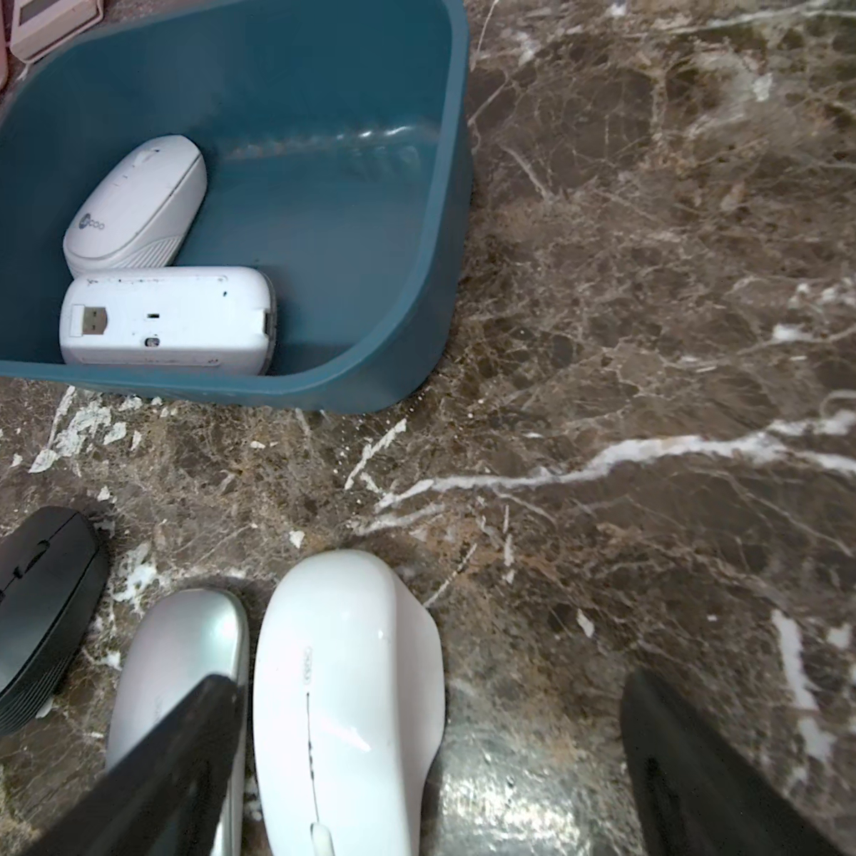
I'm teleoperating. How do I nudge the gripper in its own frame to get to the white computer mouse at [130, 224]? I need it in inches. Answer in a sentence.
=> In the end effector's own frame, reaching the white computer mouse at [130, 224] takes a move of 6.0 inches to the left, 2.6 inches up and 7.9 inches forward.
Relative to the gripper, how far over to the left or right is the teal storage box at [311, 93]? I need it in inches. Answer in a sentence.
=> The off-center distance of the teal storage box at [311, 93] from the gripper centerline is 2.3 inches to the left.
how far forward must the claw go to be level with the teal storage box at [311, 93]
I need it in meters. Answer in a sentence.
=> To be level with the teal storage box at [311, 93], the gripper must still advance 0.217 meters.
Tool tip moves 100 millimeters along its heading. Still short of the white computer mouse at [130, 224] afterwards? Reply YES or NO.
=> YES
